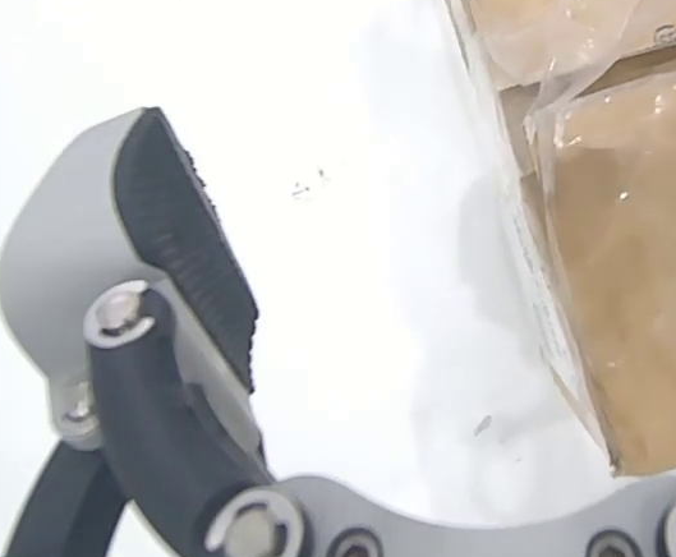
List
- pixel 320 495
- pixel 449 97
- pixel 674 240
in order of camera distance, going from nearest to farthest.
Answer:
pixel 320 495 < pixel 674 240 < pixel 449 97

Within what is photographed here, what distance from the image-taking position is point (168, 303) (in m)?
0.086

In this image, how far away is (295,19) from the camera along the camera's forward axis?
1.172 ft

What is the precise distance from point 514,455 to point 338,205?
6.73 inches

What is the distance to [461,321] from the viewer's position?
35.4 cm

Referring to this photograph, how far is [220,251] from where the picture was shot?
0.117 m

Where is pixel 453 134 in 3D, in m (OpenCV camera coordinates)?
(0.064, -0.081, 0.346)

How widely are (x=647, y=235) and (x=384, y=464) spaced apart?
23.8 cm

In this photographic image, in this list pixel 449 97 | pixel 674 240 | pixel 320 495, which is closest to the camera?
pixel 320 495

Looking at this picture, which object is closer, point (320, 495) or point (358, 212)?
point (320, 495)

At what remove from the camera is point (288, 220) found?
14.47 inches

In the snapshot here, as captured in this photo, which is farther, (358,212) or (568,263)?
(358,212)

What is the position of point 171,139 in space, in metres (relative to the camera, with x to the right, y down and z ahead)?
(-0.027, -0.023, 0.106)

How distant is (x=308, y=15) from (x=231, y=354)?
29.4 cm

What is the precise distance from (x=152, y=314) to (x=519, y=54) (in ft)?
0.458

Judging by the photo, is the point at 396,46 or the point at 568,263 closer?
the point at 568,263

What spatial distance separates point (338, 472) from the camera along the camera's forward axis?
37.3 cm

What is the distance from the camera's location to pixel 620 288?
17.0 cm

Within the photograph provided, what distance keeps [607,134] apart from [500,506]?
25.5 cm

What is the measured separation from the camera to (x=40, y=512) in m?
0.090

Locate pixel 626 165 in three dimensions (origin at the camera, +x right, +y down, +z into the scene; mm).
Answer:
(83, -31, 166)

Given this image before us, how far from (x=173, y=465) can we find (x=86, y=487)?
0.95 inches

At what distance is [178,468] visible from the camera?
0.072m
